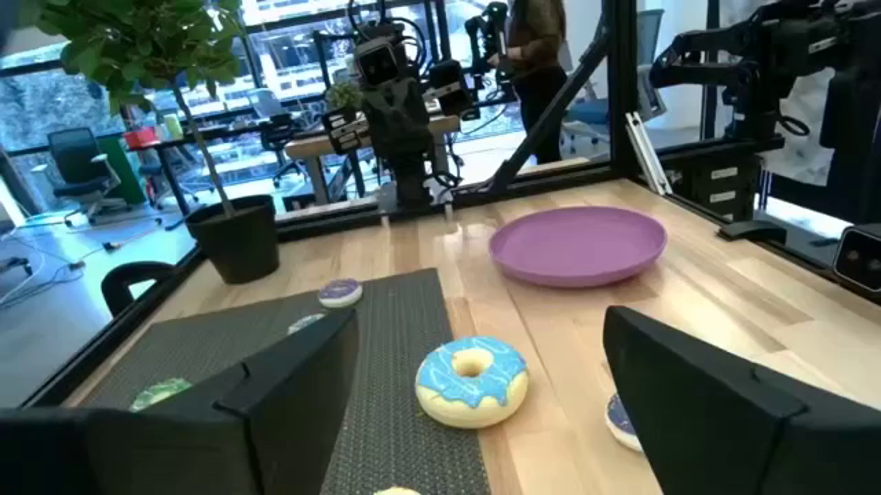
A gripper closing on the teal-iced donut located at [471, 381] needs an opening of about 80mm.
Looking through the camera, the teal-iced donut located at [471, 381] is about 307mm away.
